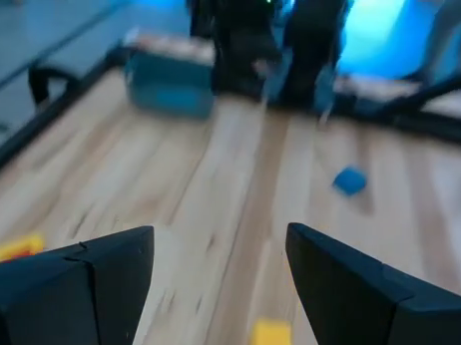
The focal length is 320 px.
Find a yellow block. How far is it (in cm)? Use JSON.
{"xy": [28, 245], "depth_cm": 33.6}
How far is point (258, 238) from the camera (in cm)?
38.3
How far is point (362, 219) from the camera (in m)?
0.412
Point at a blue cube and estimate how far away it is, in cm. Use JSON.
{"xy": [349, 182], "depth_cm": 43.9}
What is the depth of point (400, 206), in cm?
43.3
